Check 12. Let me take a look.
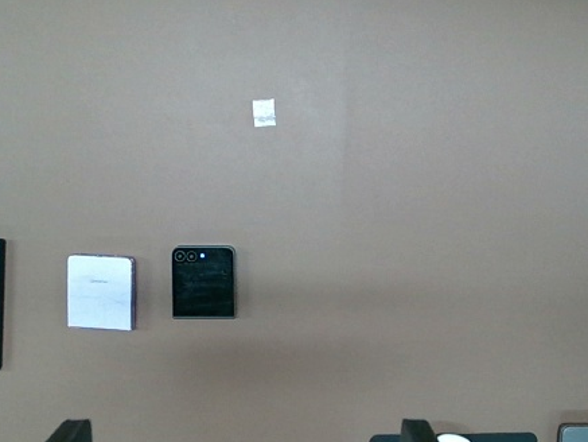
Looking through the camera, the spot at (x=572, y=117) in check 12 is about 60.6 centimetres away.
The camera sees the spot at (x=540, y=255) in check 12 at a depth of 61.8 centimetres.
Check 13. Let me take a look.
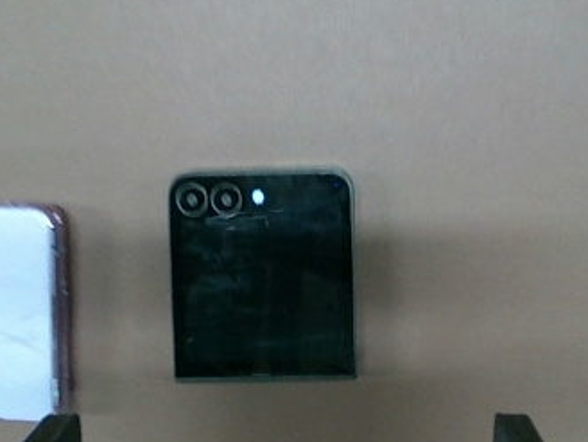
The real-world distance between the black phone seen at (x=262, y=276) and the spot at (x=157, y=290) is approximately 4.7 centimetres.
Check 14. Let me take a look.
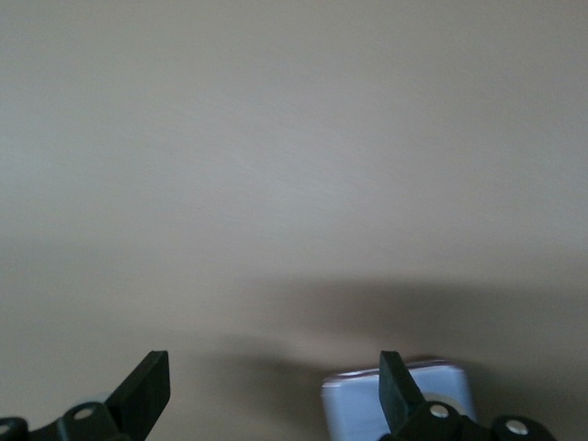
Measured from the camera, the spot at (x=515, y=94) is 20.1 centimetres away.
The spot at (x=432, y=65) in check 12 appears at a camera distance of 59.3 centimetres.
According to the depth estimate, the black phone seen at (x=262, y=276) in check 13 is 27.1 centimetres from the camera.
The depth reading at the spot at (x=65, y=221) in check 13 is 28.7 centimetres.
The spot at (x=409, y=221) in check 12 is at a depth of 60.8 centimetres.
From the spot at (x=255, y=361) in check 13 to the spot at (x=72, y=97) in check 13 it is 12.7 centimetres.
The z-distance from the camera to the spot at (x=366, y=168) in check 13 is 27.4 centimetres.
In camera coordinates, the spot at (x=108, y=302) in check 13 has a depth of 29.0 centimetres.
